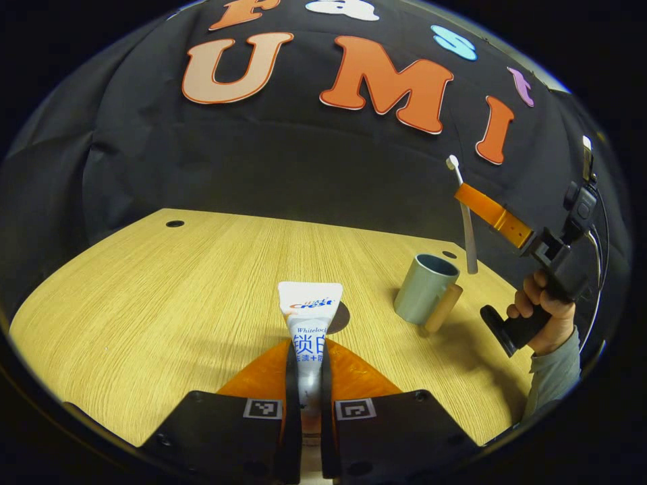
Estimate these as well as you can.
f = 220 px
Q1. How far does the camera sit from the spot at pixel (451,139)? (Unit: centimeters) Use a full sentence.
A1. Seen from the camera, the spot at pixel (451,139) lies at a depth of 58.3 cm.

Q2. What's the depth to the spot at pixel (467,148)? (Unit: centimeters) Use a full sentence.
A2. The spot at pixel (467,148) has a depth from the camera of 57.9 cm.

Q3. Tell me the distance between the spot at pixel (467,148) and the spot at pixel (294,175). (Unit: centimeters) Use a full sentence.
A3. The Euclidean distance from the spot at pixel (467,148) to the spot at pixel (294,175) measures 62.5 cm.

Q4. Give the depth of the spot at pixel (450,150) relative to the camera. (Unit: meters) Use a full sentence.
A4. The spot at pixel (450,150) has a depth from the camera of 0.604 m.

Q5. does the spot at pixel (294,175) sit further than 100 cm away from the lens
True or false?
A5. false

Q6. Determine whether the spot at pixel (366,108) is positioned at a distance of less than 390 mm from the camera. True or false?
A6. false

